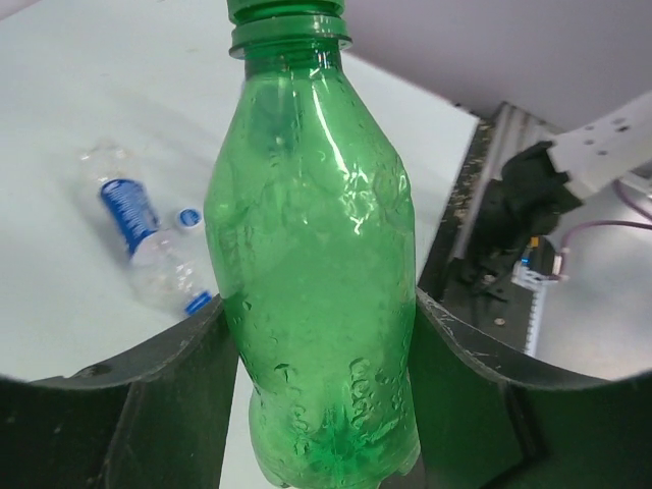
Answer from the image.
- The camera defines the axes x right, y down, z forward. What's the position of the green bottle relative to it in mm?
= (-5, -9, 96)
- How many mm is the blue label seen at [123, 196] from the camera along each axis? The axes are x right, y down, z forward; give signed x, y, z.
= (-210, -53, 404)
